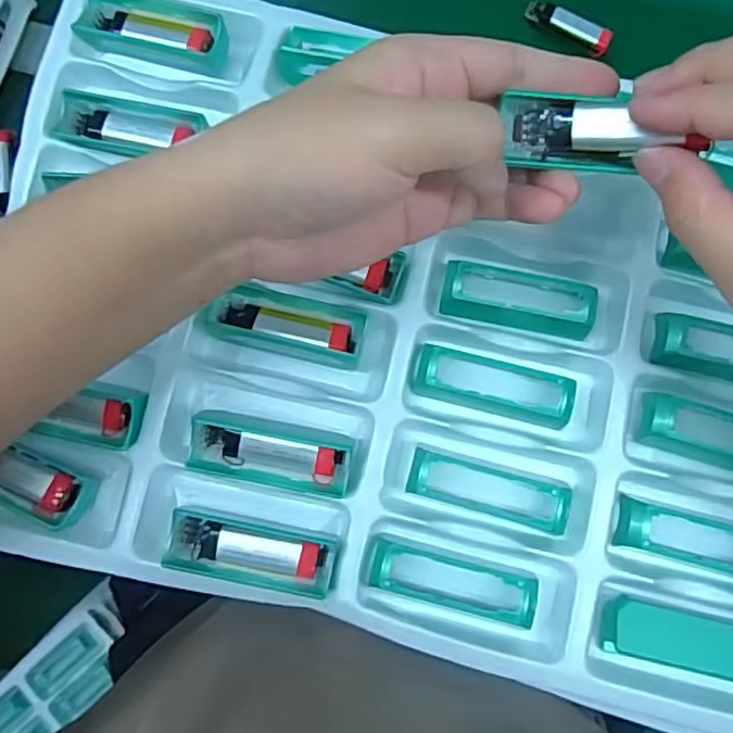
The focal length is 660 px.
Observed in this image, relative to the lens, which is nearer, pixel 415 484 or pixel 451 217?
pixel 451 217

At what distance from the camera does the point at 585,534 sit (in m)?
0.318

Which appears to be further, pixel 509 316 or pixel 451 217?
pixel 509 316

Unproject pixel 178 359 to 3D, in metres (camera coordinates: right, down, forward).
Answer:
(-0.093, -0.005, 0.335)

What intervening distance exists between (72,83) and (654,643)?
414mm

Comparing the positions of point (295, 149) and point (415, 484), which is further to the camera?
point (415, 484)

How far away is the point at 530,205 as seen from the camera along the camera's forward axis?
24.4 cm

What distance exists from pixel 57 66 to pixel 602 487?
0.363 metres

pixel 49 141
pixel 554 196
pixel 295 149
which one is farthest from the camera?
pixel 49 141

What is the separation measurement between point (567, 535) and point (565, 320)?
10.7 cm

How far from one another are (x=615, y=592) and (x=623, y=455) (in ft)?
0.223

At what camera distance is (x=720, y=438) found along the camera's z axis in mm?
326

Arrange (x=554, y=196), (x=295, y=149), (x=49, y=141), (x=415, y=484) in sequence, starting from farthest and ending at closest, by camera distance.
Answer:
(x=49, y=141) → (x=415, y=484) → (x=554, y=196) → (x=295, y=149)

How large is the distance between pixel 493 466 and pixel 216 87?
249 mm

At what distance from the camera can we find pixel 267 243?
0.229 m

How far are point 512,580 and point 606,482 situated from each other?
65mm

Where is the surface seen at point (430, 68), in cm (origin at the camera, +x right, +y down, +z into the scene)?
(2.3, -10.5, 22.2)

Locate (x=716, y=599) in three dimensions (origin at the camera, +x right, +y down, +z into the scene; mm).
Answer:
(169, 112, 316)

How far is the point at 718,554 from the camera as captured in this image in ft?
1.095

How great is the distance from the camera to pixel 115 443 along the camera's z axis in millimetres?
339

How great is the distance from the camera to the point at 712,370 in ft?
1.060

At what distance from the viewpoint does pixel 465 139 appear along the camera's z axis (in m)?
0.204

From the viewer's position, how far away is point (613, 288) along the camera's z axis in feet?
1.130
